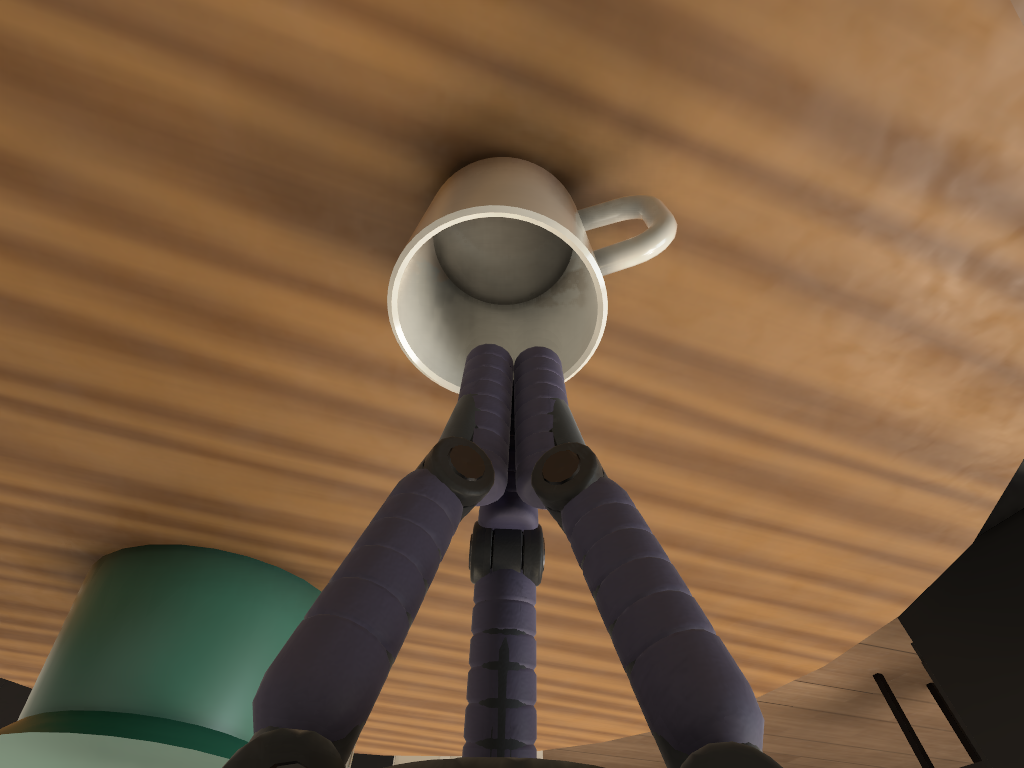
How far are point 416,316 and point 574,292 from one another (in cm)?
8.2

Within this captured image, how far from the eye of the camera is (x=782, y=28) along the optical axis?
20.3 cm

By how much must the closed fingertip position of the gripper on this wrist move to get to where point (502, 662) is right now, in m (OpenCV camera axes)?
(-0.002, 0.051, -0.040)

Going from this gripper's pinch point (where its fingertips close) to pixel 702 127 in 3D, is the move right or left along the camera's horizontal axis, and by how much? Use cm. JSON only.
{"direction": "right", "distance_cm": 9.3}

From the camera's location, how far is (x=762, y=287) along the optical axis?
27.9 cm

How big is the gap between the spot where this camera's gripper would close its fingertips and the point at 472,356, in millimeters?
15

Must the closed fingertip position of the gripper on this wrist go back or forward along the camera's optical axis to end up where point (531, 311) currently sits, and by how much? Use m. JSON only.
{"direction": "forward", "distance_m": 0.139}

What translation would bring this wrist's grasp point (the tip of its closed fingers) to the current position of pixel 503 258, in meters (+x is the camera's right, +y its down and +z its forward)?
(-0.005, -0.074, 0.134)

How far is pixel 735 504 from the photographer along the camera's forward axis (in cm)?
40.4

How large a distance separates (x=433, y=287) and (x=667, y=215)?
4.76 inches

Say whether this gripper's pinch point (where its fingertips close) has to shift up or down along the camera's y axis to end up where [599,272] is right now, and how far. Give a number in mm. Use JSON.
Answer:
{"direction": "up", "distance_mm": 46}

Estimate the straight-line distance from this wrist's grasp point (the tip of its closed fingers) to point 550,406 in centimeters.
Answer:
2.2

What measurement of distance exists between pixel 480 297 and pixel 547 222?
11.7 centimetres

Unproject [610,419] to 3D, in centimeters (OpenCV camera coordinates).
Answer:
(7.3, 2.6, 34.5)

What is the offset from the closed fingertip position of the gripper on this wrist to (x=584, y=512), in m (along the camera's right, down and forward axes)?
(0.013, 0.020, -0.048)

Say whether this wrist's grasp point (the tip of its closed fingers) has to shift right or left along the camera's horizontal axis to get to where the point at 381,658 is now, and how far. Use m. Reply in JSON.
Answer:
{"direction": "left", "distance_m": 0.017}

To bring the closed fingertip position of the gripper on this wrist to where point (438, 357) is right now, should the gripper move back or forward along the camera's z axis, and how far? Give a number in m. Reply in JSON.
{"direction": "forward", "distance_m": 0.089}

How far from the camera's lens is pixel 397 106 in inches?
8.81

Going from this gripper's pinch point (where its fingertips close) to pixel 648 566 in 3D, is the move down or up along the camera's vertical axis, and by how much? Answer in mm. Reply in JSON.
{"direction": "down", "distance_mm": 24}

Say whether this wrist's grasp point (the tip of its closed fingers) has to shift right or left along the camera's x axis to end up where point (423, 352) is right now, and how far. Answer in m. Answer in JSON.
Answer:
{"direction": "left", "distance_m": 0.040}
